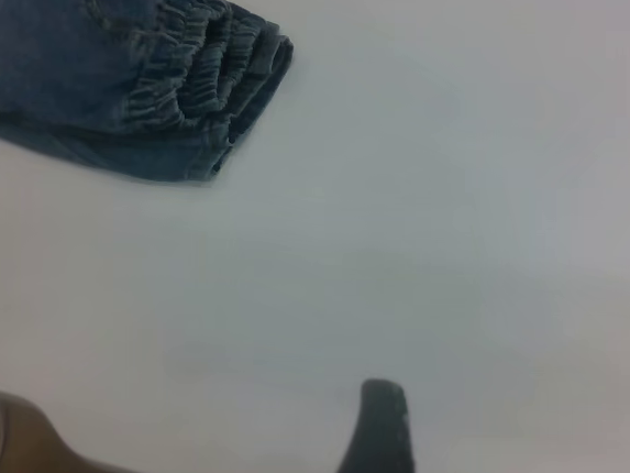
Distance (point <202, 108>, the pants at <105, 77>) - 0.09 m
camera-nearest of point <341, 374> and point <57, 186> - Point <341, 374>
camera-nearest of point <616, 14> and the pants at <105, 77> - The pants at <105, 77>
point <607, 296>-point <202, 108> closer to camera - Point <607, 296>
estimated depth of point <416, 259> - 0.50 m
